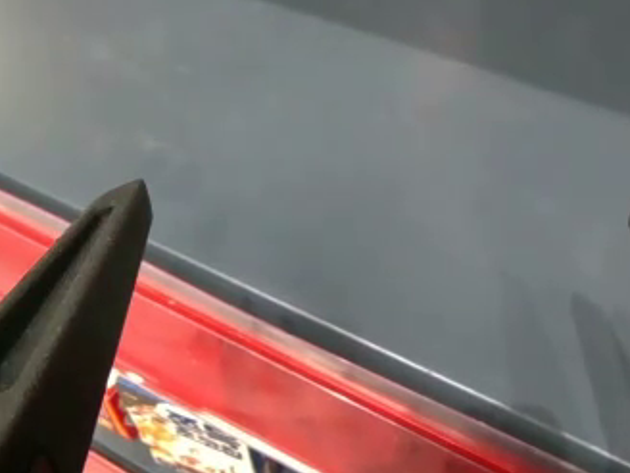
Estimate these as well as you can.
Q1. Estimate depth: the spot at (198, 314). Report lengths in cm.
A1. That's 17.2 cm.

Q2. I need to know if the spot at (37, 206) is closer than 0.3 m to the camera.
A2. Yes

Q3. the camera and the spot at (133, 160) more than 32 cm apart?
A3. No

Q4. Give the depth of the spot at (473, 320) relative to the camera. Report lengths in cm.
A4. Roughly 16.6 cm.

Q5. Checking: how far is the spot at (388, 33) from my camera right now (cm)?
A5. Looks like 23.5 cm.

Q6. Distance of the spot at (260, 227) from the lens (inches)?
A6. Somewhere near 7.3 in.

